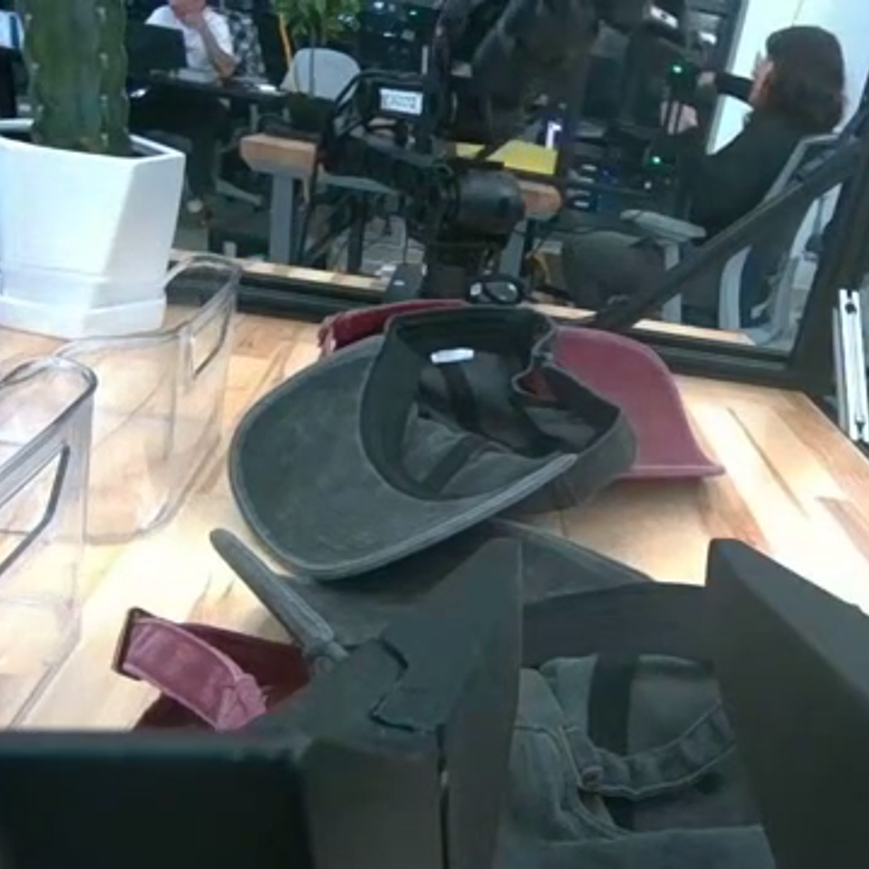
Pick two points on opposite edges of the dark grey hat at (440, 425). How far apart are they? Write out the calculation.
Physical size: about 20.8 cm
Edge pixels: (236, 491), (578, 381)
Size in the image = sqrt((578 - 236)^2 + (491 - 381)^2) = 359 px
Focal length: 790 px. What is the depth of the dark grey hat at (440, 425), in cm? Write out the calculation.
Distance from the camera = focal length * physical size / size in the image = 790 * 20.8 / 359 = 45.8 cm
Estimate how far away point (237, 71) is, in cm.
360.3
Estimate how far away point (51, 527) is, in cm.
27.9
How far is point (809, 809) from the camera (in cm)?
7.6
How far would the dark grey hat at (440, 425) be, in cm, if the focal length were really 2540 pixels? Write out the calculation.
Distance from the camera = focal length * physical size / size in the image = 2540 * 20.8 / 359 = 147.2 cm
